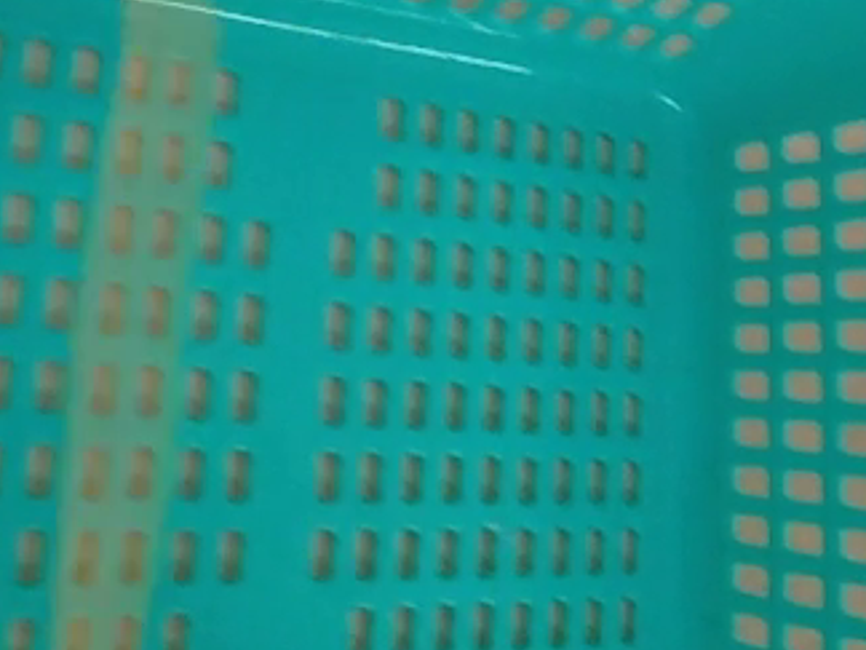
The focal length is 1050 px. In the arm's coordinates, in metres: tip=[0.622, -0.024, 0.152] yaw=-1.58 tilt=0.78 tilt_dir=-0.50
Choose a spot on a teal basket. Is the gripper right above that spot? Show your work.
Teal basket: pixel (688, 242)
Spot straight below the gripper: (216, 508)
Error right in the picture ~ 0.109 m
Error up in the picture ~ 0.060 m
Picture right, in the arm's axes = (cos(yaw), sin(yaw)) = (cos(-1.58), sin(-1.58)) = (-0.009, -1.000)
Picture up, in the arm's axes = (-sin(yaw), cos(yaw)) = (1.000, -0.009)
Move = error right * picture right + error up * picture up = 0.109 * (-0.009, -1.000) + 0.060 * (1.000, -0.009) = (0.059, -0.110) m
Target = tip + move = (0.622, -0.024) + (0.059, -0.110) = (0.681, -0.134) m
Distance to move = sqrt(0.059**2 + (-0.110)**2) = 0.125 m
Lined up (within 0.02 m)? 0.125 >= 0.02, so no
